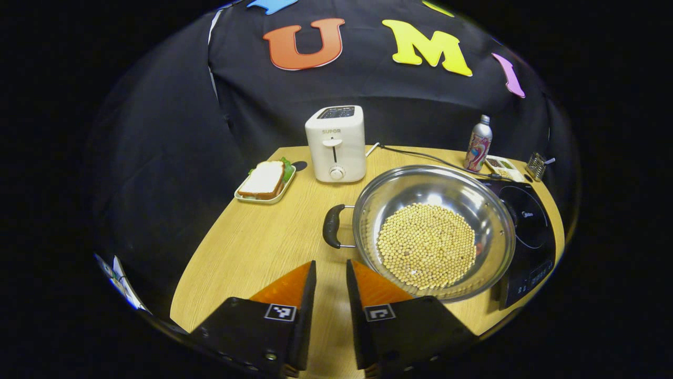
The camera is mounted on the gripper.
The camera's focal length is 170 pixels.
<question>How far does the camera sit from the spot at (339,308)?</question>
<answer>17.3 centimetres</answer>
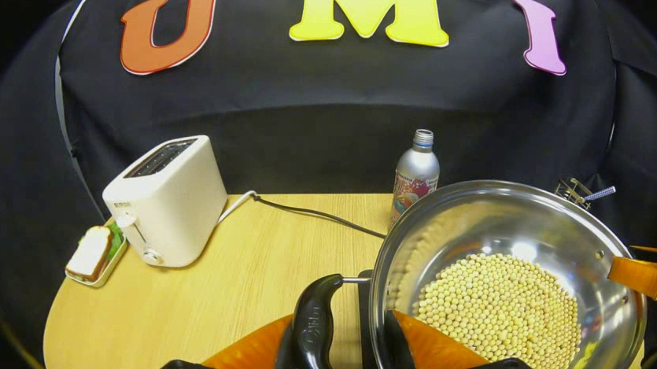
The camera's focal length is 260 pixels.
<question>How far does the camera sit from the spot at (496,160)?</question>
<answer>53.9 centimetres</answer>
